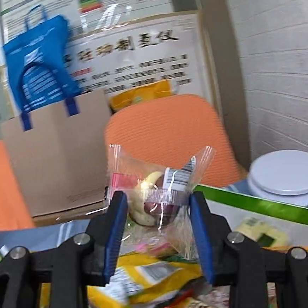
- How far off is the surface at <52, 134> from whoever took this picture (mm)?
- ~655 mm
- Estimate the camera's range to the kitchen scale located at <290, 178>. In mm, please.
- ~284 mm
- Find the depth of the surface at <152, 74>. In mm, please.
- ~858 mm
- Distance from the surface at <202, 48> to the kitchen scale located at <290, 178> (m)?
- ~0.735 m
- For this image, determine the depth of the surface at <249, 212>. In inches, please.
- ~9.4 in
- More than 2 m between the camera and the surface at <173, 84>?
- no
